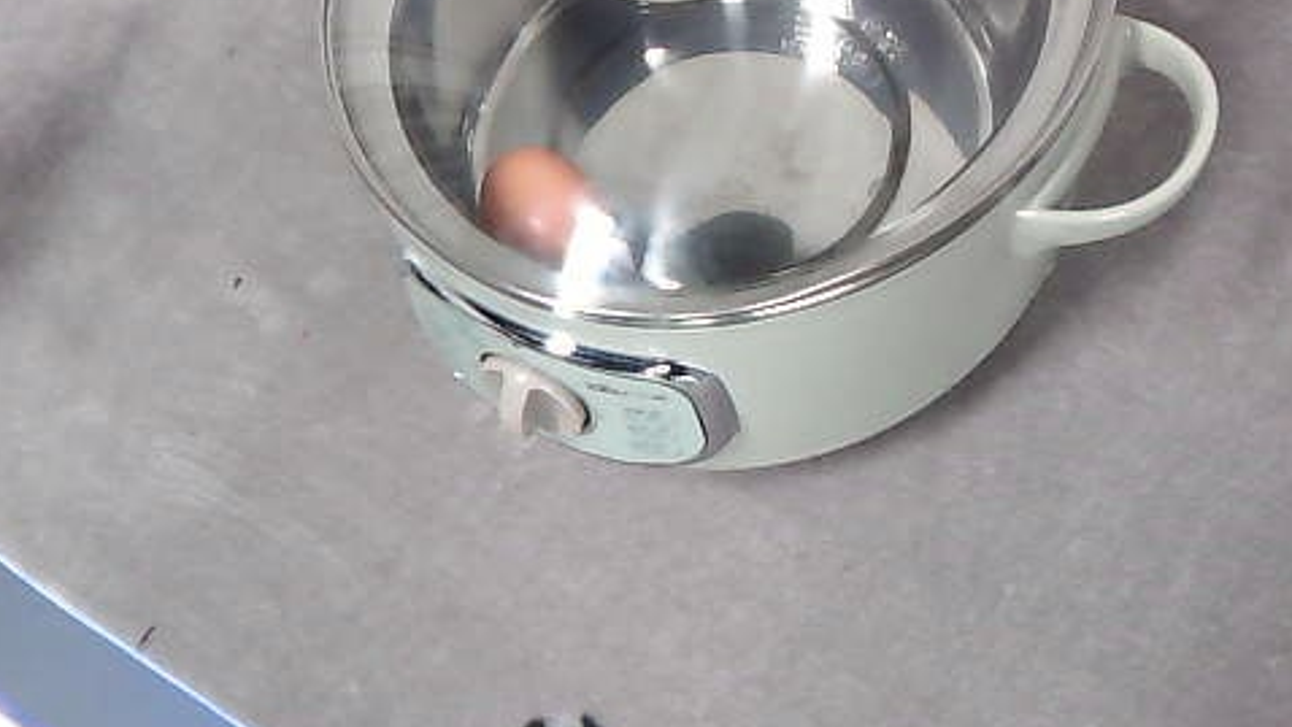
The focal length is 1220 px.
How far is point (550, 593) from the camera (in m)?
0.47
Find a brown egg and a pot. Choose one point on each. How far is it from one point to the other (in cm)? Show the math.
Brown egg: pixel (536, 195), depth: about 46.4 cm
Pot: pixel (839, 358), depth: about 36.4 cm
Offset in the image plane: about 11.9 cm
Depth offset = 46.4 - 36.4 = 10.0 cm
Distance = sqrt(offset in the image plane^2 + depth offset^2) = sqrt(11.9^2 + 10.0^2) = 15.5 cm
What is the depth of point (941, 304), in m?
0.36
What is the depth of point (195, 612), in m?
0.49
